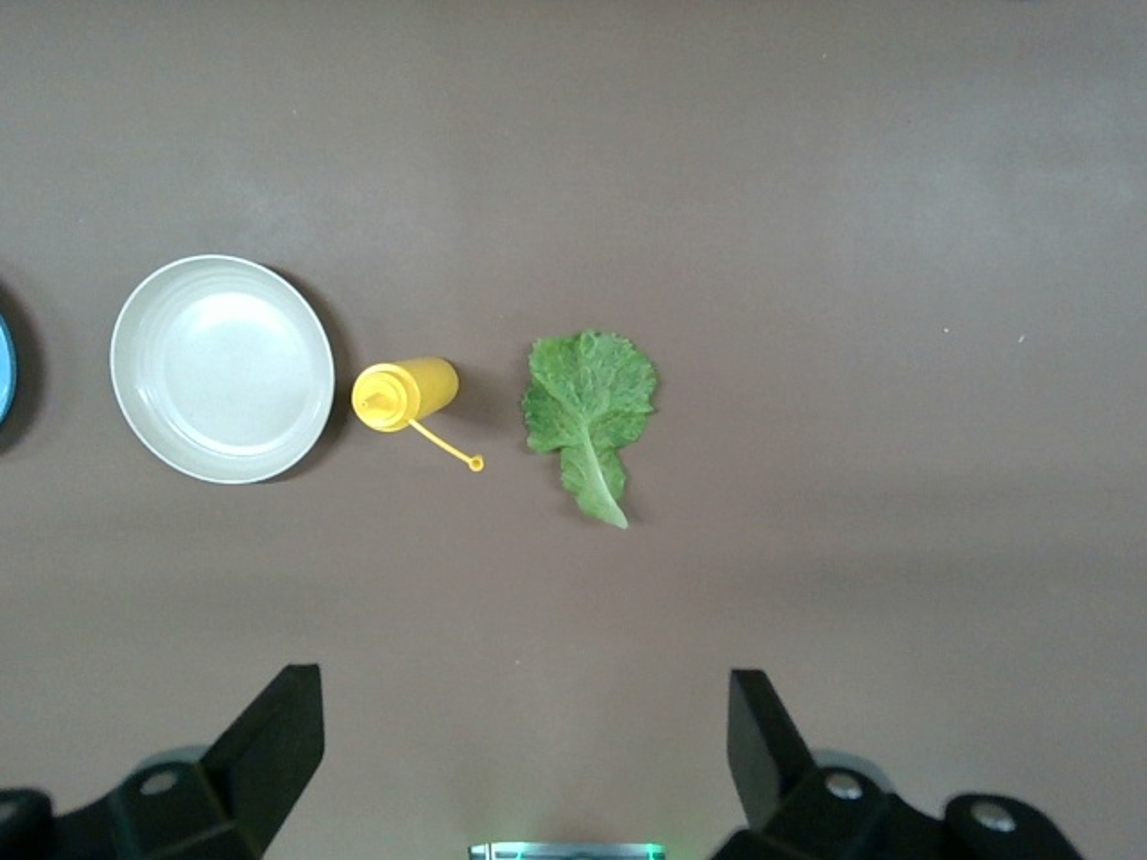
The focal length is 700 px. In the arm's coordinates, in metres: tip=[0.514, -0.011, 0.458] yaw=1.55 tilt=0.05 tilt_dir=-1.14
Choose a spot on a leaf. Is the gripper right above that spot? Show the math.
Leaf: at (586, 404)
Where the gripper would land: (584, 432)
Error right in the image ≈ 0.002 m
Error up in the image ≈ 0.024 m
Image right, in the arm's axes = (cos(yaw), sin(yaw)) = (cos(1.55), sin(1.55)) = (0.021, 1.000)
Image up, in the arm's axes = (-sin(yaw), cos(yaw)) = (-1.000, 0.021)
Move = error right × image right + error up × image up = 0.002 × (0.021, 1.000) + 0.024 × (-1.000, 0.021) = (-0.024, 0.003) m
Target = tip + move = (0.514, -0.011) + (-0.024, 0.003) = (0.490, -0.008) m
Length of the move = √((-0.024)² + 0.003²) = 0.024 m
Lined up (within 0.02 m)? 0.024 ≥ 0.02, so no
